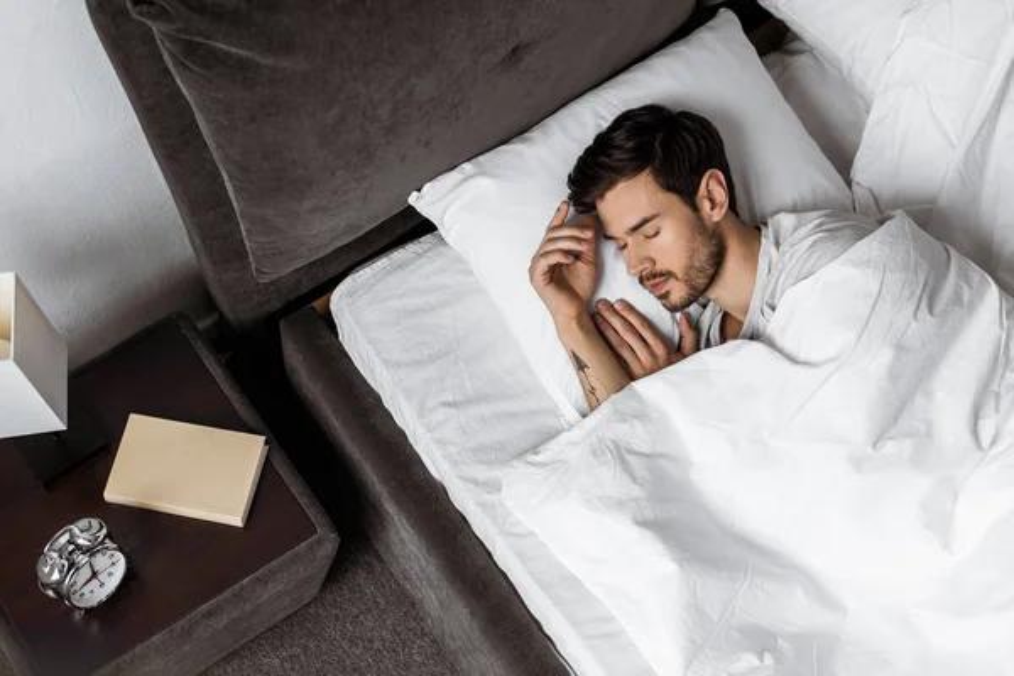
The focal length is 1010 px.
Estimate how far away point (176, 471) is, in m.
1.356
